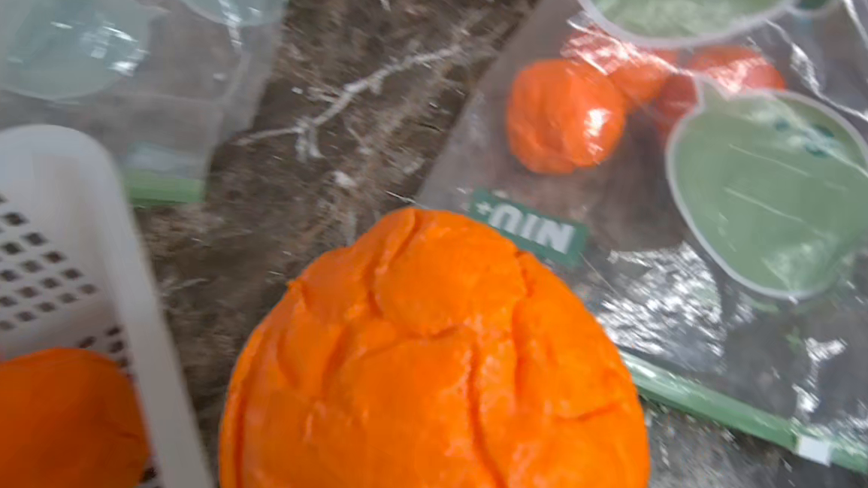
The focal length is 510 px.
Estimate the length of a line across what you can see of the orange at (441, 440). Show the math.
True span ≈ 6.7 cm
Opposite edges: (219, 440), (647, 440)
Apparent span = 647 − 219 = 428 px
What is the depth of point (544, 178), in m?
0.333
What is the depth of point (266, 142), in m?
0.338
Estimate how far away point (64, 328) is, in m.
0.266
